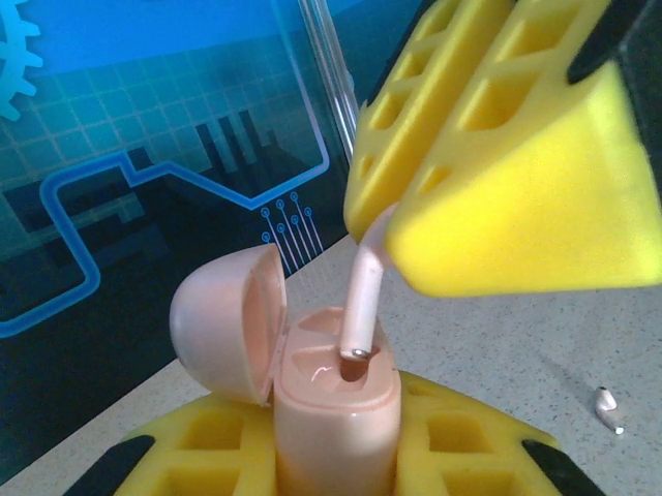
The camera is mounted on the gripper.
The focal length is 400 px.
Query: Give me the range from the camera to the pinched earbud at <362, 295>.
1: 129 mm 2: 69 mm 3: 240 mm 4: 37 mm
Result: 2: 69 mm
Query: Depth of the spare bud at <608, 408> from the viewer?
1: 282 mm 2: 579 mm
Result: 1: 282 mm
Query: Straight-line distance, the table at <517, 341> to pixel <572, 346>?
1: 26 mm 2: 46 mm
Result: 2: 46 mm
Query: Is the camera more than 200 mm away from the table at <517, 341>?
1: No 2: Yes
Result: 2: Yes
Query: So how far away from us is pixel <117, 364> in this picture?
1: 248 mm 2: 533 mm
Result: 2: 533 mm
